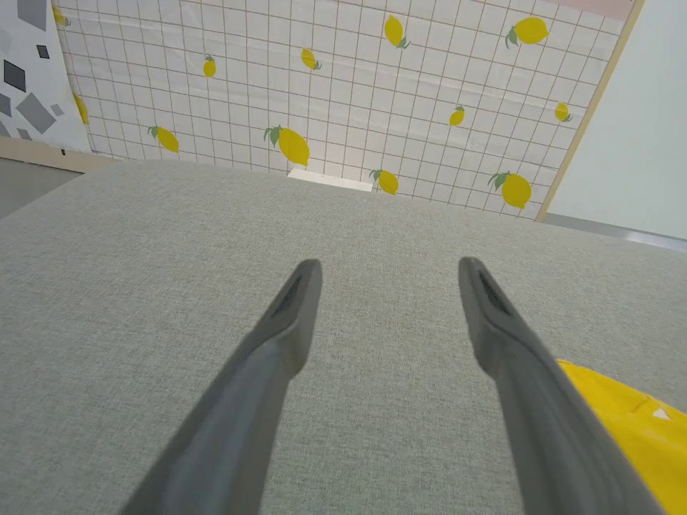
Tell me the distance from the viewpoint to the surface at 561,59.
[A] 13.0 centimeters
[B] 69.3 centimeters
[C] 39.7 centimeters
[D] 22.7 centimeters
[B] 69.3 centimeters
depth of the lemon-print grid panel seen at 348,86
[A] 180.4 centimeters
[B] 80.6 centimeters
[C] 120.6 centimeters
[D] 53.8 centimeters
[B] 80.6 centimeters
please estimate depth for the surface at 289,98
[A] 84.6 centimeters
[B] 162.3 centimeters
[A] 84.6 centimeters
